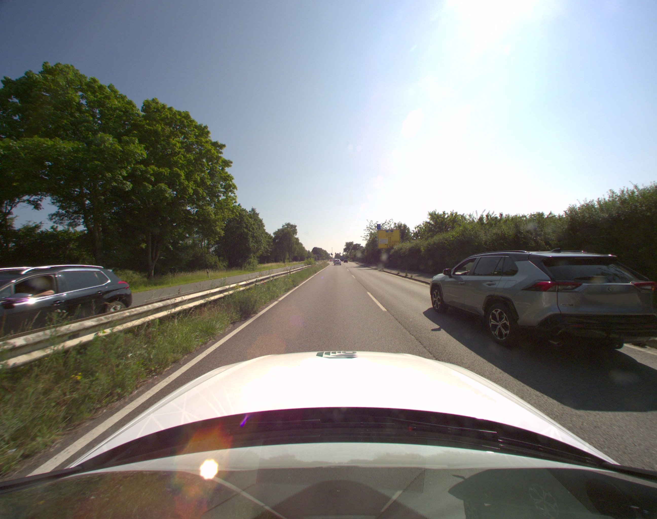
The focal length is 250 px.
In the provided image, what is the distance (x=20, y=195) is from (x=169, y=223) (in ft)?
28.3

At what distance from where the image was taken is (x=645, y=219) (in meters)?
6.69

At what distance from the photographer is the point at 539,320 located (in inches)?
137

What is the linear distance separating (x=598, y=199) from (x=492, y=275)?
710 centimetres

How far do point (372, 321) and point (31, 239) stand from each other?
109 feet

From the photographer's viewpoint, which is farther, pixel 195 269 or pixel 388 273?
pixel 195 269

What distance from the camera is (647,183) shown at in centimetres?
705

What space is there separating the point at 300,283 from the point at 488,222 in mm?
12173

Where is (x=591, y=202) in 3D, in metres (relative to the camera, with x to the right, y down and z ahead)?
(8.75, -1.87, 8.33)

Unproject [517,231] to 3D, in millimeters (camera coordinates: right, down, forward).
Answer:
(8541, -1226, 11400)

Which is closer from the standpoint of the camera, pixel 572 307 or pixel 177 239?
pixel 572 307

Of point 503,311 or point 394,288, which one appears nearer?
point 503,311

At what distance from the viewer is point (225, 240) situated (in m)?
43.0

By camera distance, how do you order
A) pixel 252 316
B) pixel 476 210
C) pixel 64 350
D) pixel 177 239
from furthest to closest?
pixel 177 239 → pixel 476 210 → pixel 252 316 → pixel 64 350

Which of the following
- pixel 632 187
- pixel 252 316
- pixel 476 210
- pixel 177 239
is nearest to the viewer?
pixel 252 316

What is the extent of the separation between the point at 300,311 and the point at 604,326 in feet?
20.1

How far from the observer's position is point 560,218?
9.32m

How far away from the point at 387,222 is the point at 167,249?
3877 centimetres

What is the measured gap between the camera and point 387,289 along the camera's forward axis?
12.0m

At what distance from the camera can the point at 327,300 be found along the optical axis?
29.7 feet

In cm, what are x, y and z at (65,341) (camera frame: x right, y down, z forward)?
(-324, 99, 298)

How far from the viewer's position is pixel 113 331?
3.59 metres

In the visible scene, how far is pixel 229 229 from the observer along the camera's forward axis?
41.6 meters
